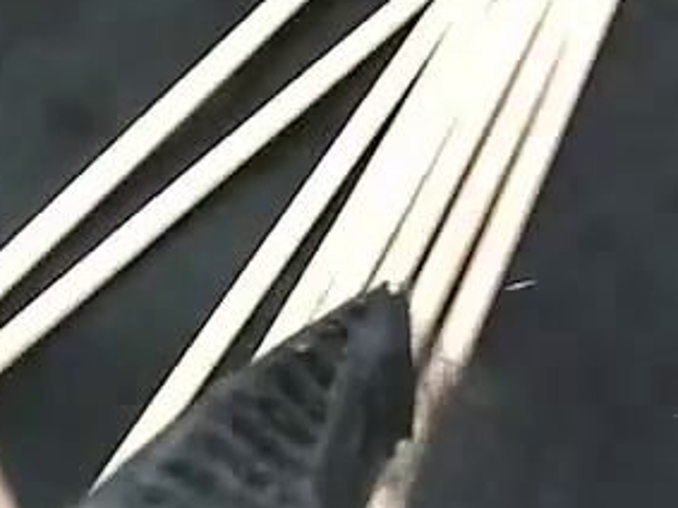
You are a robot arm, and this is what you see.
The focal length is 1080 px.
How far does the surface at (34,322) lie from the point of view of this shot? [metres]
0.222 metres.
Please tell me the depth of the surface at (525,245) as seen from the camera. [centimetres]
21.7 centimetres.
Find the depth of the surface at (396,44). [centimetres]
23.3 centimetres.
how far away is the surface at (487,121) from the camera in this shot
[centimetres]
22.3 centimetres.
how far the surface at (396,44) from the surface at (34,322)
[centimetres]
9.1 centimetres.
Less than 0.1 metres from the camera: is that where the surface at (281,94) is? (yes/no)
No.
